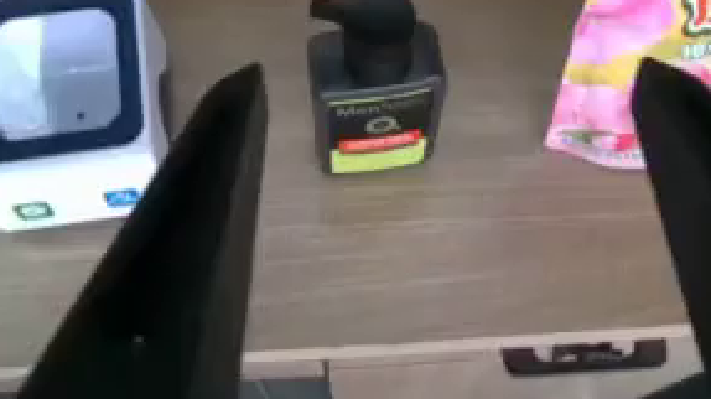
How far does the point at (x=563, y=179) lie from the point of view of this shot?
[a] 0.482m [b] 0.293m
[a]
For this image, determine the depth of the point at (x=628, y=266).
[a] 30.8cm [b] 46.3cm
[b]
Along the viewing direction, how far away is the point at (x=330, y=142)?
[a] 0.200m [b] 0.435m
[b]
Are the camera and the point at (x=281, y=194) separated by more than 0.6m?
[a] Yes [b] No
[b]
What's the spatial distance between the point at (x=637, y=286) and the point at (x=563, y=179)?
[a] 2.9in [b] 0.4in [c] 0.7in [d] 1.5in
[a]
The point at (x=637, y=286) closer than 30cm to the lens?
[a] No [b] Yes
[a]
